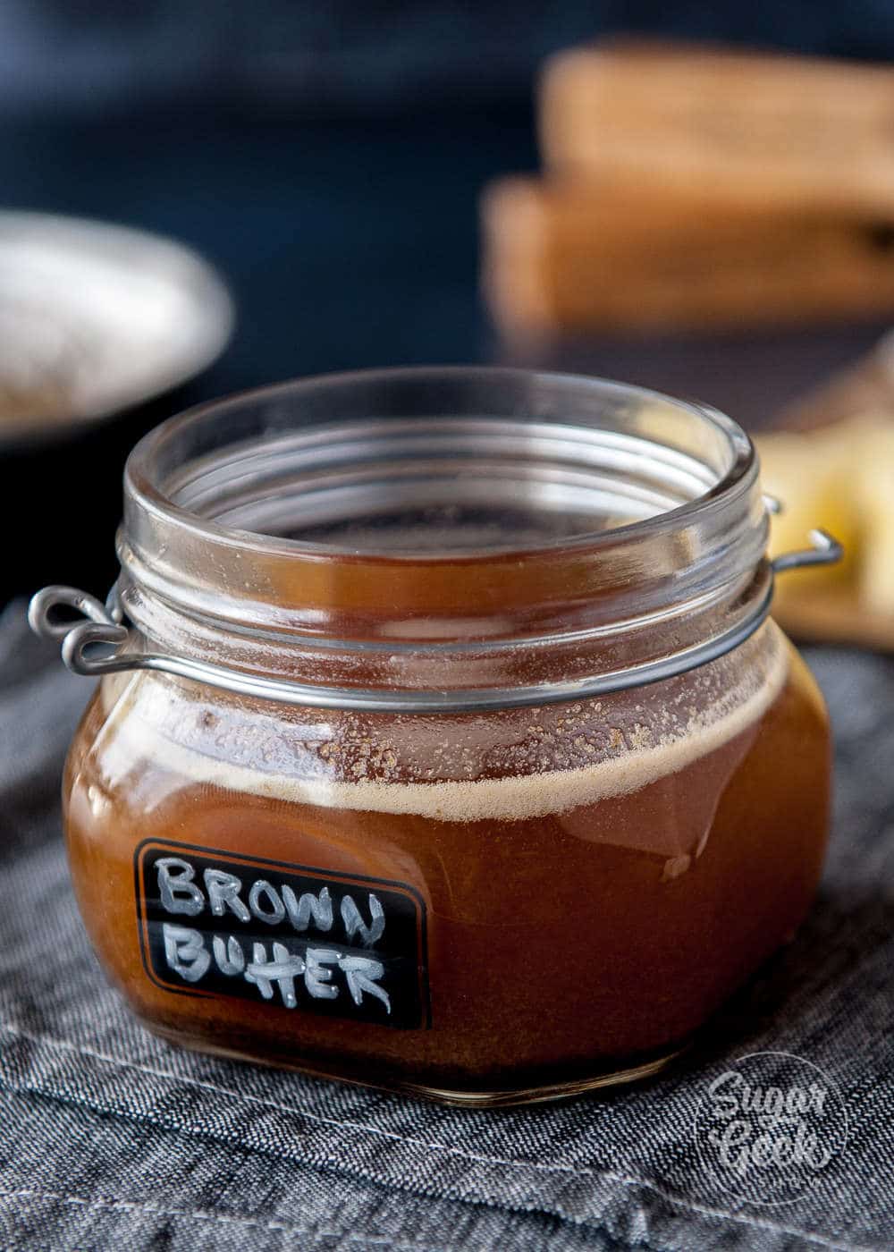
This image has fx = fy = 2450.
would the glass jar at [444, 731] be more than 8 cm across yes
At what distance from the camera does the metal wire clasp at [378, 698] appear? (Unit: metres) 0.330
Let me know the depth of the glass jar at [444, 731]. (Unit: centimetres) 33.0
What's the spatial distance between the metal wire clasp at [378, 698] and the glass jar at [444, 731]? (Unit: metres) 0.010
